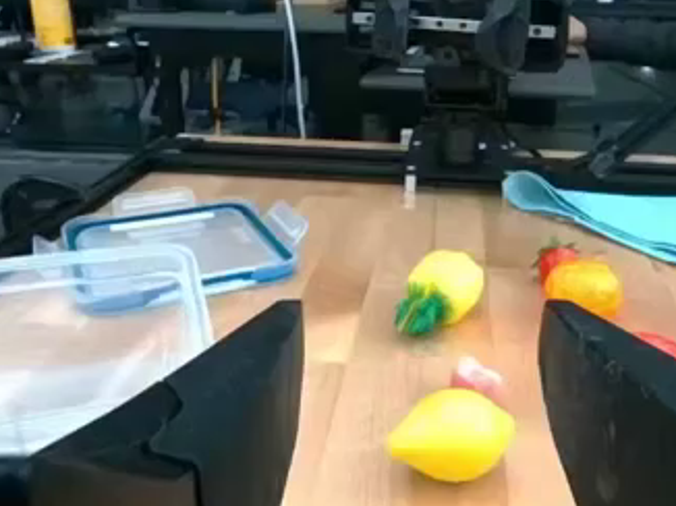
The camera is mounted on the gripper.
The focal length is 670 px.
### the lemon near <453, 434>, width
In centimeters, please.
4.7 centimeters

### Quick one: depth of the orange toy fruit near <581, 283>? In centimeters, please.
46.7 centimeters

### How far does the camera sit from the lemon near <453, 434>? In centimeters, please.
31.5 centimeters

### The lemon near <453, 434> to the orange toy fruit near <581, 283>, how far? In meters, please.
0.196 meters

